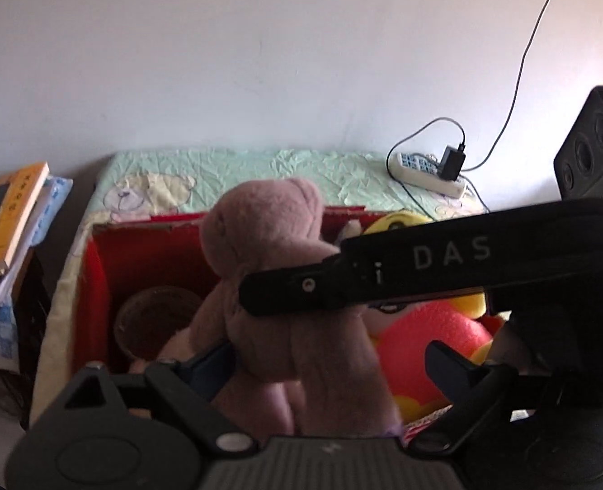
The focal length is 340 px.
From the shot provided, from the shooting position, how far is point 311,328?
0.402ft

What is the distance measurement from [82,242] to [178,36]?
0.473m

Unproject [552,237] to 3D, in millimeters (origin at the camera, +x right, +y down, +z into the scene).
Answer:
(58, -3, 63)

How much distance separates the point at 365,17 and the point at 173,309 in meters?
0.618

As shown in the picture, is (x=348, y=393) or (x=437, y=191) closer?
(x=348, y=393)

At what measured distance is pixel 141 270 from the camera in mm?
261

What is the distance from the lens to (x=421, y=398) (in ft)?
0.677

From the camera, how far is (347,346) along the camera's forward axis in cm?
11.8

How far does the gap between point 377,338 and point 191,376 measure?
0.174 m

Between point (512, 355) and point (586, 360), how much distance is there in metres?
0.032

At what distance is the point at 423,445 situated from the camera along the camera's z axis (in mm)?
55

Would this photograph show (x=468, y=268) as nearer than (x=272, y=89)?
Yes

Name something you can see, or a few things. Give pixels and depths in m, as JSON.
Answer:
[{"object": "brown round bowl", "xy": [152, 318], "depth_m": 0.268}]

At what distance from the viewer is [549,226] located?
0.207 feet

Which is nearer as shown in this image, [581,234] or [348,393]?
[581,234]

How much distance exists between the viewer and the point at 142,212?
45.0cm

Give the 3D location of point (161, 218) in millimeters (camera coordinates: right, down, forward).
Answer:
(-109, -21, 245)

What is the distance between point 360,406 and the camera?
11.2 centimetres
